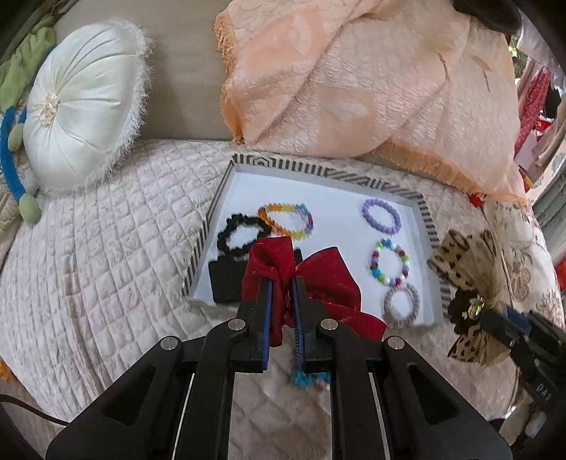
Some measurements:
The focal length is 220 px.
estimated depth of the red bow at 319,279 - 128 mm
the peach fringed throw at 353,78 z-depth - 285 mm
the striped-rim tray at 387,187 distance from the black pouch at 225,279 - 288 mm
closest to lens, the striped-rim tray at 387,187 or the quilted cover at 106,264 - the quilted cover
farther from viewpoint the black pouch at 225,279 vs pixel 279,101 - pixel 279,101
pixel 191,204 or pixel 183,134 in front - pixel 191,204
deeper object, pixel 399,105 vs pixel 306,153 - pixel 306,153
